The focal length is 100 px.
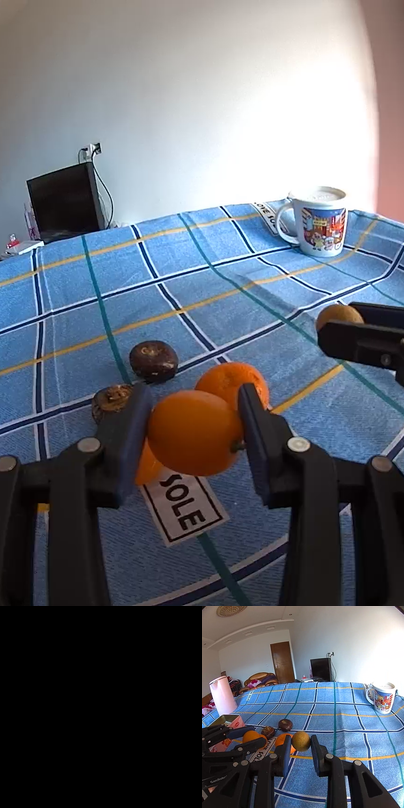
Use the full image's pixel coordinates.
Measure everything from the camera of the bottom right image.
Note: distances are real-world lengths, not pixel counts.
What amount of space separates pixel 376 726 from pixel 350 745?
4.40 inches

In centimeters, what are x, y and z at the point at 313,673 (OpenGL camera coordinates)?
(24.9, 76.8, -212.1)

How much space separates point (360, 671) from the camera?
3.464 feet

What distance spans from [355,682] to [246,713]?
51.6 cm

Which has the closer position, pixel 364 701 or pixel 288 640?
pixel 364 701

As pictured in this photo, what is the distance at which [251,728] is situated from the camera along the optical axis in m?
0.159

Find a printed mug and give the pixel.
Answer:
(382, 698)

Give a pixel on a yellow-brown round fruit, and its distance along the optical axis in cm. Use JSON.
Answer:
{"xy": [301, 741], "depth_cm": 10.8}

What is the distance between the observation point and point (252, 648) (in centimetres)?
324.6

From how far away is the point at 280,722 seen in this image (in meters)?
0.249

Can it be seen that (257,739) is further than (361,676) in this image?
No

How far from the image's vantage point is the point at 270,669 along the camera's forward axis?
3.958 m

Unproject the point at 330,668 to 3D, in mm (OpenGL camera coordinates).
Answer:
(468, 649, -1467)

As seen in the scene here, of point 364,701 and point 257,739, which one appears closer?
point 257,739

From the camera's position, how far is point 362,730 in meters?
0.200

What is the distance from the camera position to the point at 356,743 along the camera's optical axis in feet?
0.577

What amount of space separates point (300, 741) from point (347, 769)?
0.209 feet

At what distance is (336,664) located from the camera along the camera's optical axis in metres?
1.505

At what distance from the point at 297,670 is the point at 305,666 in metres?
1.194

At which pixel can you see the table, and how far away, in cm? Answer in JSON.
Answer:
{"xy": [361, 730], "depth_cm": 20.1}

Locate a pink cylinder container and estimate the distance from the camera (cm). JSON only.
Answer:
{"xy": [222, 697], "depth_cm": 37.8}
